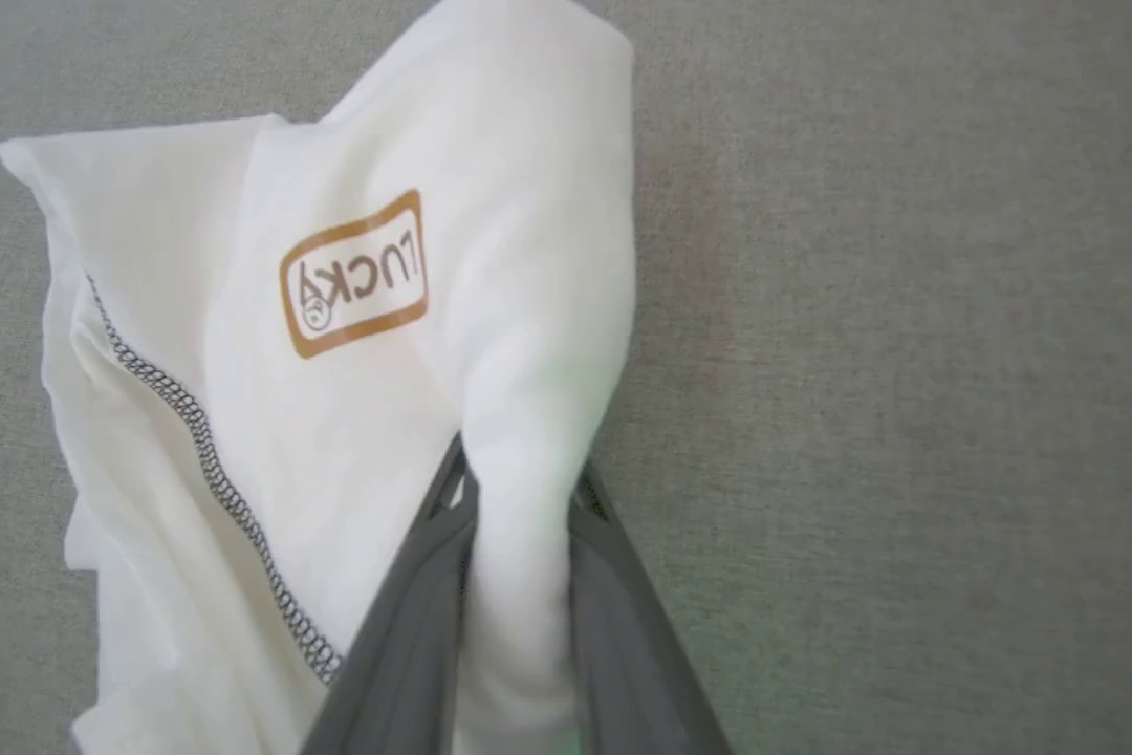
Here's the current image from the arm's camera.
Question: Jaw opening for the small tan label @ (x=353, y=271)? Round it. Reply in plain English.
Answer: Roughly 0.02 m.

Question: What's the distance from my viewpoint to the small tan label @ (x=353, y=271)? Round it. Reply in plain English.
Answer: Roughly 0.10 m.

